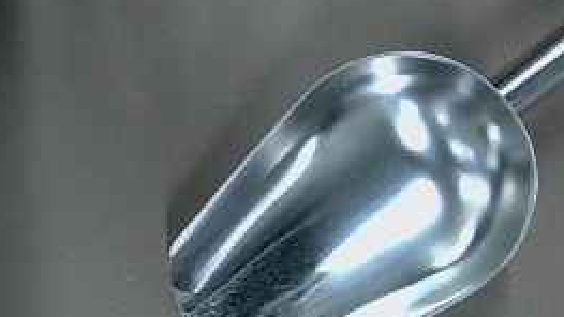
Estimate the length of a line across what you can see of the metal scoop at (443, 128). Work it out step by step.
Real size ≈ 8.4 cm
Edge pixels: (371, 56), (530, 215)
Apparent size = sqrt((530 - 371)^2 + (215 - 56)^2) = 225 px
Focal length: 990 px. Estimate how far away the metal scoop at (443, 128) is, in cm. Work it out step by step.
Depth = focal length * real size / apparent size = 990 * 8.4 / 225 = 37.0 cm
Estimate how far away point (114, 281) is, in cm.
40.7
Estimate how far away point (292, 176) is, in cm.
38.9
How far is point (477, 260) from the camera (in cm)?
38.3
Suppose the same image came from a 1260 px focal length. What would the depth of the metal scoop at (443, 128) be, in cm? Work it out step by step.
Depth = focal length * real size / apparent size = 1260 * 8.4 / 225 = 47.0 cm
